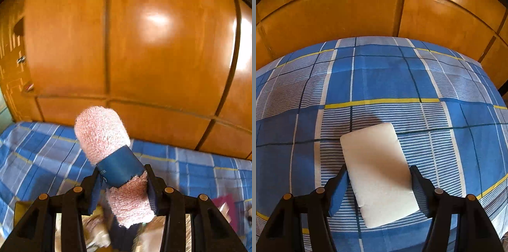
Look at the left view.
Input: Tell me how much more distant the spot at 28,102 is than the blue plaid bed near 36,153. Use centimeters. Just the number.
Output: 11.2
Input: Tell me the distance from the viewpoint to the spot at 199,206. Use centimeters. Just the number.
Output: 5.2
Input: i need the depth for the rolled pink towel near 102,134
Use centimeters. Just the number.
Output: 10.6
Input: What distance is the spot at 80,136 from the camera at, in centimeters? Just the number.
Output: 10.9
Input: Could you estimate how far the spot at 108,99 is from the camera, in centimeters? Just the number.
Output: 39.0
Input: Distance from the blue plaid bed near 36,153 to the rolled pink towel near 102,134, in centimeters? Just the number.
Output: 44.5
Input: Of the two, the spot at 113,219 and the spot at 102,102, which one is farther back?
Output: spot at 102,102
